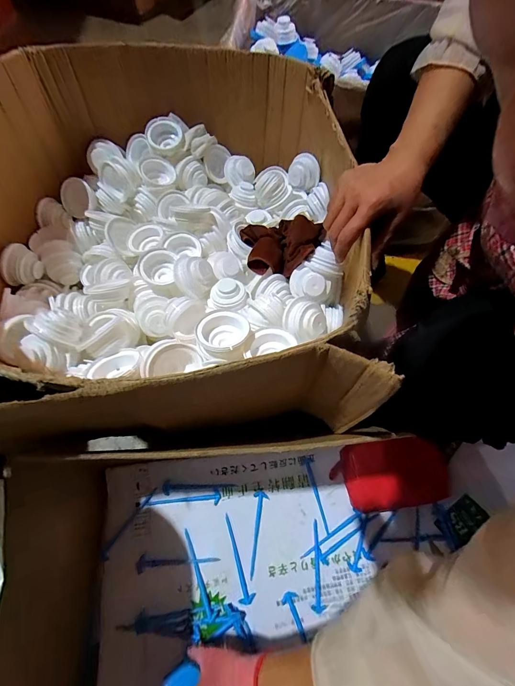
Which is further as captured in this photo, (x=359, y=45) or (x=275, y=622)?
(x=359, y=45)

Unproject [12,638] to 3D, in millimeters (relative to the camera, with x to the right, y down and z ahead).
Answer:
(-354, 428, 422)

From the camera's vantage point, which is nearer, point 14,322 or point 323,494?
point 14,322

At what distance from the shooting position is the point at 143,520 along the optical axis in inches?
20.63

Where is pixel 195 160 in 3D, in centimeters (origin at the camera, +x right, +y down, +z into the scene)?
(-13.6, -39.7, 63.6)

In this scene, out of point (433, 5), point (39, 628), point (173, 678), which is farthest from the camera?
point (433, 5)

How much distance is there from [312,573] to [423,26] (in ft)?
4.584

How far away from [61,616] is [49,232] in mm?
671

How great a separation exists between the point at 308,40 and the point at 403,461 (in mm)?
1122

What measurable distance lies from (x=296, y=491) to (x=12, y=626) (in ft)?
1.554

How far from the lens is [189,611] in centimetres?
47.4

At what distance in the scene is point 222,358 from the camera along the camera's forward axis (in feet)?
1.298

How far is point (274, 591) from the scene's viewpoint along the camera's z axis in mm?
494

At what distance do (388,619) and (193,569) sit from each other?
1.187 feet

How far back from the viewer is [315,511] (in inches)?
21.48

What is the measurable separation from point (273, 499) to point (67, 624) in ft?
1.218

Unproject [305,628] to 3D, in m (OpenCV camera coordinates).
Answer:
(0.078, 0.463, 0.472)

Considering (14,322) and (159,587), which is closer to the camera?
(14,322)

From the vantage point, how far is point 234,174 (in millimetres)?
645

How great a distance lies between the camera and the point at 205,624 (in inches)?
18.30

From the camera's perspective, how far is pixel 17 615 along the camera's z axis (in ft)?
1.435

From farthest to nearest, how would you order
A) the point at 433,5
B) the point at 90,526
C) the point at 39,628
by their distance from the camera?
the point at 433,5, the point at 90,526, the point at 39,628

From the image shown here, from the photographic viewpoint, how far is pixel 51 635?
1.451 feet
